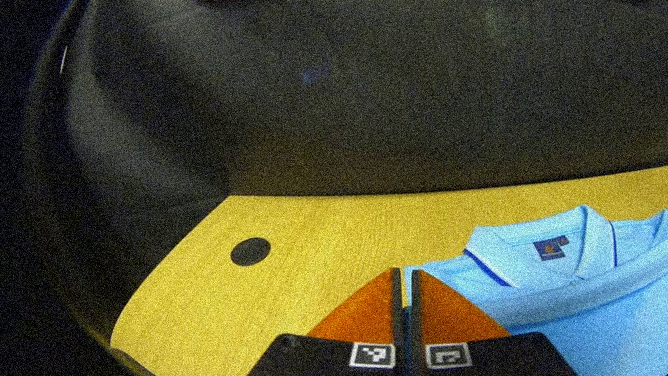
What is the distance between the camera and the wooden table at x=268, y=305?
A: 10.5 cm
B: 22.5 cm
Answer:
B
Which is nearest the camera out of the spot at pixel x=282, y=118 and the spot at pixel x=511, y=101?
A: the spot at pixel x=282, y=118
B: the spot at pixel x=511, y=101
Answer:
B
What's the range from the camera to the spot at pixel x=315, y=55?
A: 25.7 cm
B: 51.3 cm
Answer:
A
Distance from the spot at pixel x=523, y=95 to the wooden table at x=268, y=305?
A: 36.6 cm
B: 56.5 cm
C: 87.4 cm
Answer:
A
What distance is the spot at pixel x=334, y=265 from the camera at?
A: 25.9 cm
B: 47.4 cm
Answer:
A
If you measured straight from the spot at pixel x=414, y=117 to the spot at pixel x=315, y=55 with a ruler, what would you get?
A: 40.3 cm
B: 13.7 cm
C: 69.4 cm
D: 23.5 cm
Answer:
B
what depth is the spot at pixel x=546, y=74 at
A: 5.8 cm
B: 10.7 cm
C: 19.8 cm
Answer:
C
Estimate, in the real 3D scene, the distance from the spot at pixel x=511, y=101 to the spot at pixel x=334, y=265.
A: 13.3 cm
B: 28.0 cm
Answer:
B
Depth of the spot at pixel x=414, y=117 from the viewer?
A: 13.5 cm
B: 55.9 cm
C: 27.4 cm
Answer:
C
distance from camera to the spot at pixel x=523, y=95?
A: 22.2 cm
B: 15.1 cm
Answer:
A
